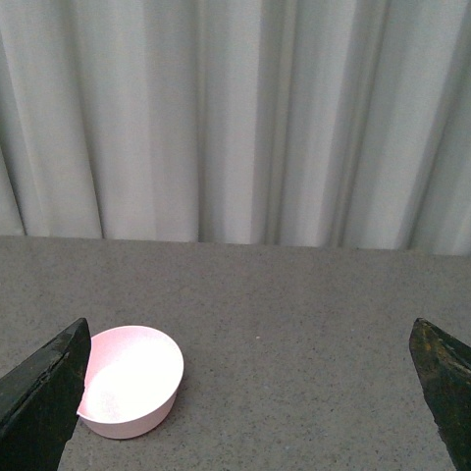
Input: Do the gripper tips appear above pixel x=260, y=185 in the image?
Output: No.
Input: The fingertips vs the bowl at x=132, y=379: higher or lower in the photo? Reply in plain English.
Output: The fingertips are higher in the photo.
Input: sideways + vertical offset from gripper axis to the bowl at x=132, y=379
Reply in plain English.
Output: The horizontal and vertical correction to target the bowl at x=132, y=379 is 97 mm to the left and 288 mm down.
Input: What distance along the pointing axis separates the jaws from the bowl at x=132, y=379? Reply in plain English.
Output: Depth-wise, along the approach, the bowl at x=132, y=379 lies in front of the fingers by 228 mm.
